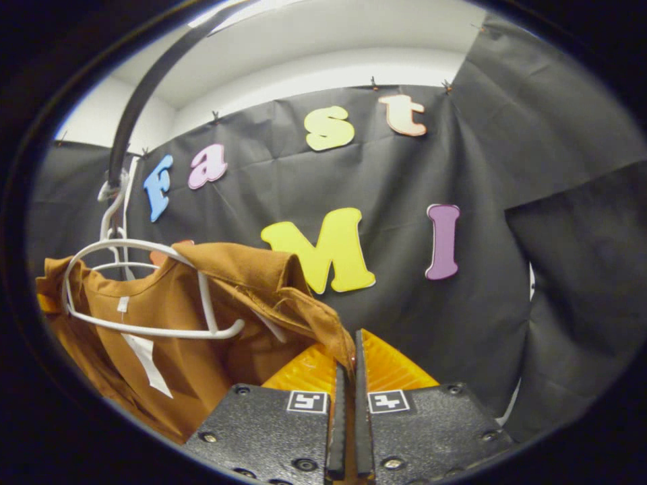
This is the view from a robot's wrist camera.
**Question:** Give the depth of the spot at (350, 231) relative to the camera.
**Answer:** Approximately 0.73 metres.

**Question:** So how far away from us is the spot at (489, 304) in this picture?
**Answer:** Approximately 0.61 metres.

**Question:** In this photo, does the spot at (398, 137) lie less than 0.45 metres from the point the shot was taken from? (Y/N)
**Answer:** N.

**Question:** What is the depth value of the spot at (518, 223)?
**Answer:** Approximately 0.52 metres.

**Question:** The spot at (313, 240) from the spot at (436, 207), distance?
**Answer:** Approximately 0.45 metres.

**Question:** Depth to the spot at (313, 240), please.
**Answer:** Approximately 0.74 metres.

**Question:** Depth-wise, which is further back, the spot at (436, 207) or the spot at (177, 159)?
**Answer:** The spot at (177, 159).

